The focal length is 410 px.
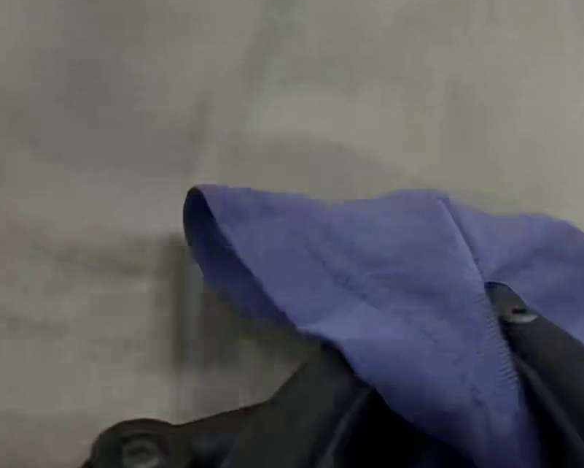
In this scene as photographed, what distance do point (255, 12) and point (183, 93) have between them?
0.179ft

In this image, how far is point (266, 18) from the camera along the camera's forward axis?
173 mm

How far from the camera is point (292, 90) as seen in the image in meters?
0.176

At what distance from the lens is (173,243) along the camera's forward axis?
0.146 meters

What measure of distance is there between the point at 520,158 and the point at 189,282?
9.36 inches

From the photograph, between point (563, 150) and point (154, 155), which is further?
point (563, 150)

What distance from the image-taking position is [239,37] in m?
0.166

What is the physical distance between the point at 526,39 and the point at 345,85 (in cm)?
25.8

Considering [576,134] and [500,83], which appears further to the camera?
[576,134]

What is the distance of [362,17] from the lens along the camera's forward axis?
0.205m

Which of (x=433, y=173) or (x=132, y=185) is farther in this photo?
(x=433, y=173)

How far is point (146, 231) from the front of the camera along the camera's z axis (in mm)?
142

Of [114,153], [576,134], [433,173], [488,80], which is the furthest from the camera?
[576,134]

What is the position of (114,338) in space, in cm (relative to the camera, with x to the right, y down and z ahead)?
(-5.9, 3.6, 13.2)

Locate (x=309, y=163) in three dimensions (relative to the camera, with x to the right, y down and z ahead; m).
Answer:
(0.007, -0.029, 0.175)

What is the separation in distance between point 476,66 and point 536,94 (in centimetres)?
9.4

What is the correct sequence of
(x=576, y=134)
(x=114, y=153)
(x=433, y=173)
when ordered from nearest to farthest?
(x=114, y=153)
(x=433, y=173)
(x=576, y=134)

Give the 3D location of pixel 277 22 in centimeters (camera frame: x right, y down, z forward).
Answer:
(-1.1, -9.4, 17.6)

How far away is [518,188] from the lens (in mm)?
252

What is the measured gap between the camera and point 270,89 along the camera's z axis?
170mm

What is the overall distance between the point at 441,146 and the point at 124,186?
6.54 inches

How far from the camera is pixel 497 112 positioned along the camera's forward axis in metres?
0.258

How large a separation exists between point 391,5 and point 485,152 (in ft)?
0.370
